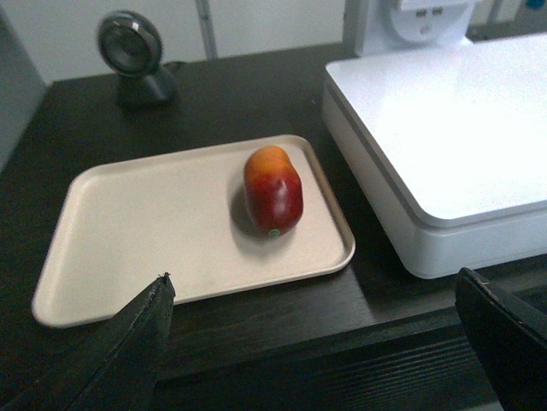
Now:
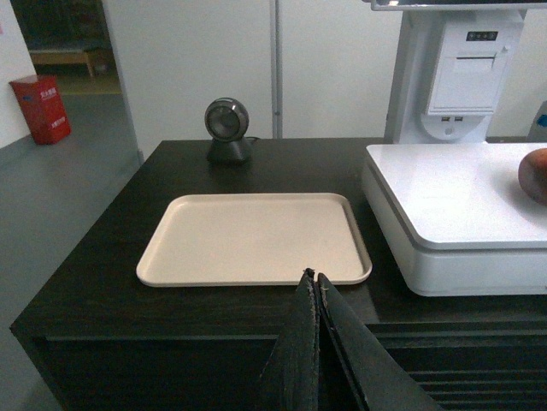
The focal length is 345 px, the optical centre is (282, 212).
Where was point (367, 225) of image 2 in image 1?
[338, 176]
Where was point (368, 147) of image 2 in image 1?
[328, 67]
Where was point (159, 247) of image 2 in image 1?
[66, 255]
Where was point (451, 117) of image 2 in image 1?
[428, 10]
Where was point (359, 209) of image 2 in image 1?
[323, 152]
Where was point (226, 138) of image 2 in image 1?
[134, 72]
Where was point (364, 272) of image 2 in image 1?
[347, 252]
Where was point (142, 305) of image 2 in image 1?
[53, 358]
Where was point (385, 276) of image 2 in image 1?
[372, 250]
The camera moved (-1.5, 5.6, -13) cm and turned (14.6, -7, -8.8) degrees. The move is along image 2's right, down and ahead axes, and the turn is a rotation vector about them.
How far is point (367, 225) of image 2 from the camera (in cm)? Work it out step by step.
In image 1: (338, 176)
Lens distortion: small
Corrected for the turn = (338, 176) rotated by (-14.6, 7, 8.8) degrees = (381, 277)
Parallax in y = 277 − 225 = 52 px
Pixels from centre = 277 − 212 = 65 px
Depth = (focal length × move down − pixels from centre × move ahead) ÷ parallax = (345 × 5.6 − 65 × (-13)) ÷ 52 = (1932 − (-845)) ÷ 52 = 2777 ÷ 52 = 53.4 cm
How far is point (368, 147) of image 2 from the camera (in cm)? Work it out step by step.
In image 1: (328, 67)
Lens distortion: small
Corrected for the turn = (328, 67) rotated by (-14.6, 7, 8.8) degrees = (382, 171)
Parallax in y = 171 − 147 = 24 px
Pixels from centre = 171 − 212 = -41 px
Depth = (focal length × move down − pixels from centre × move ahead) ÷ parallax = (345 × 5.6 − (-41) × (-13)) ÷ 24 = (1932 − 533) ÷ 24 = 1399 ÷ 24 = 58.3 cm
